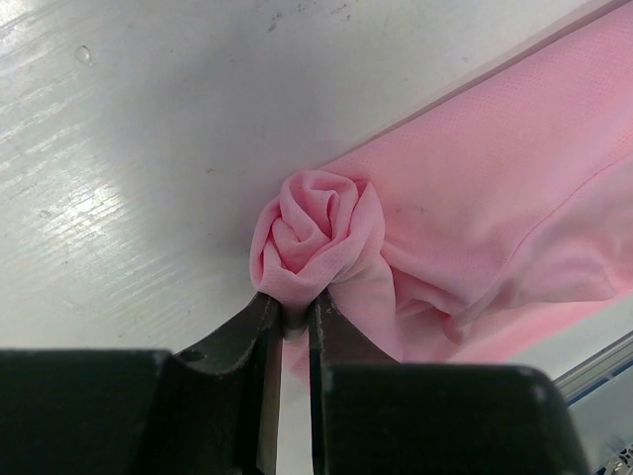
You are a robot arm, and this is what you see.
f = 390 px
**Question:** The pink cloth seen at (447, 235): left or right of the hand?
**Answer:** right

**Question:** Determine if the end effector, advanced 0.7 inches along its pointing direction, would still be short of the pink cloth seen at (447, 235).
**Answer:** yes

